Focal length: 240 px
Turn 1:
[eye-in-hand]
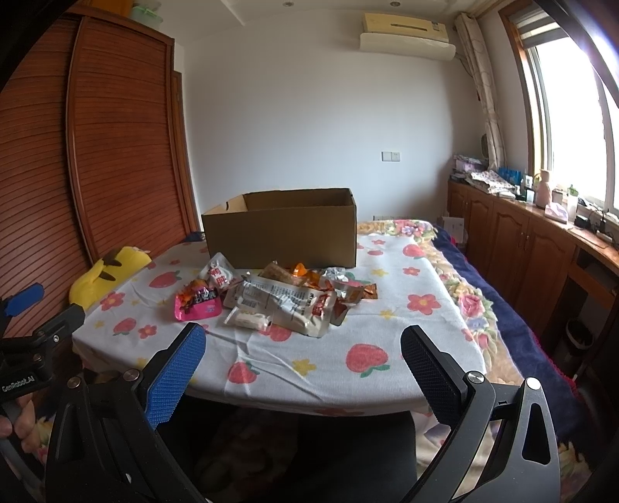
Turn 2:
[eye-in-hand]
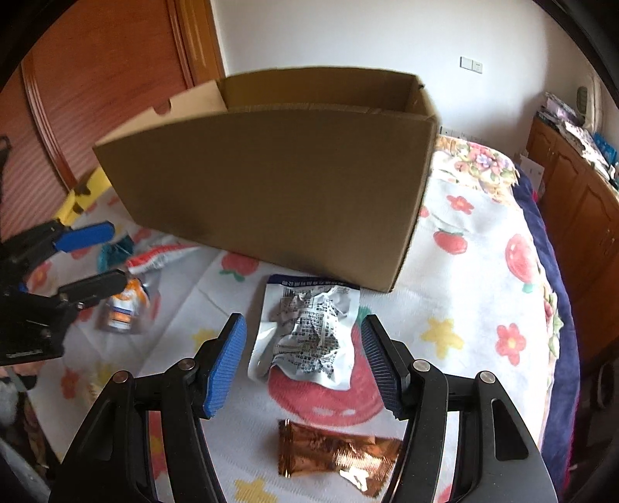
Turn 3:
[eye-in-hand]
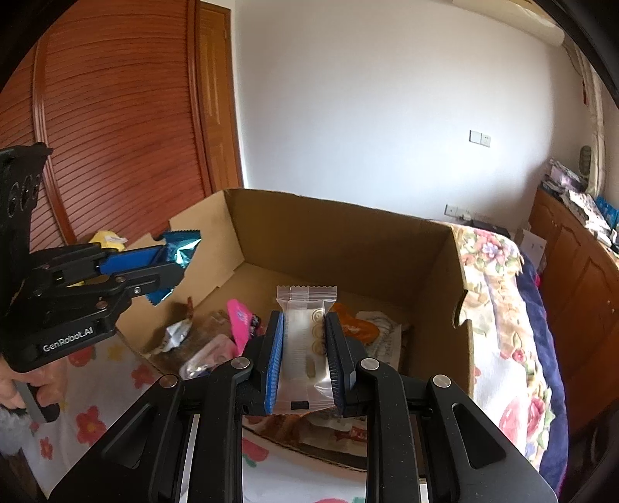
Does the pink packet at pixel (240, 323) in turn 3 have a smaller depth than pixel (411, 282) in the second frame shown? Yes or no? No
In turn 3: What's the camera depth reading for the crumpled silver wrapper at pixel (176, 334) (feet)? 0.7 feet
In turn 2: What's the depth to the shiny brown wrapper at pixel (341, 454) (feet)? 0.3 feet
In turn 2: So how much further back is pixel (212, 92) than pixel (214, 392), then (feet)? 0.7 feet
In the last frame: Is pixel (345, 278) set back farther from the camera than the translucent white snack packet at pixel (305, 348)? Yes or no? Yes
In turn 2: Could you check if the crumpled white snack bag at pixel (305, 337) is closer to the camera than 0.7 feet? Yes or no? Yes
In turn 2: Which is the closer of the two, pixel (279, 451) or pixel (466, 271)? Pixel (279, 451)
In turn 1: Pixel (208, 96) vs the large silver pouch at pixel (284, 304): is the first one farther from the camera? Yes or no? Yes
